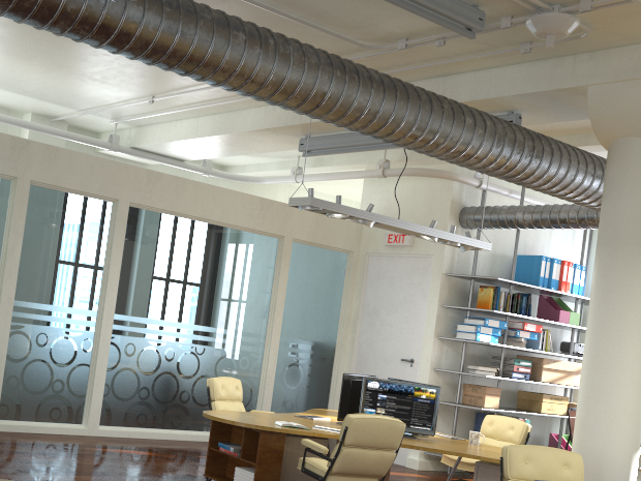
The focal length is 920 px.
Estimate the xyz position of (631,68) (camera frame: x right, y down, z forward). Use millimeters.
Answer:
(2540, -1436, 8679)

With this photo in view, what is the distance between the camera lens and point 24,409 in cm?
1060

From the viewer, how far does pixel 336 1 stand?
808 centimetres

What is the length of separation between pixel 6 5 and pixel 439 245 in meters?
9.17

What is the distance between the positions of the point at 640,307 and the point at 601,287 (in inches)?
13.7

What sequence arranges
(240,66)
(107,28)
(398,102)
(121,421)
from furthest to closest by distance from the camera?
(121,421), (398,102), (240,66), (107,28)

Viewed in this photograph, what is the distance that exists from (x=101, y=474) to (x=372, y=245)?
6913mm

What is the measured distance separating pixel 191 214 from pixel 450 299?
395cm

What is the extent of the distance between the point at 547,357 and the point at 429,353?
2.83 m

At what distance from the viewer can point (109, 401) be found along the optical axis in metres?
11.5

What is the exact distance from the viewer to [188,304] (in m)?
12.4

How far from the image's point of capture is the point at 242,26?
6638mm

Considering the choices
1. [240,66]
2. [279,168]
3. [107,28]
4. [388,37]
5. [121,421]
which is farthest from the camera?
[279,168]

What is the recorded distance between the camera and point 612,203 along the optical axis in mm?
8890

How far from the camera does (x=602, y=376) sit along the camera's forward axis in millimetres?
8662

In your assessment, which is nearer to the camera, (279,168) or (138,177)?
(138,177)

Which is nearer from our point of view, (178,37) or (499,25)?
(178,37)

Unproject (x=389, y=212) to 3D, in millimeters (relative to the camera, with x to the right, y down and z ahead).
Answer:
(986, -412, 14453)

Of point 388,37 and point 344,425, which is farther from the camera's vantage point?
point 388,37

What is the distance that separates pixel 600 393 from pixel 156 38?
5.04m

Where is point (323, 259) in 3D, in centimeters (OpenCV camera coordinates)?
(2, 28, 1426)

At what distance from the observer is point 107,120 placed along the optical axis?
44.3ft

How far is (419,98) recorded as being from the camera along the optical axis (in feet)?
26.2
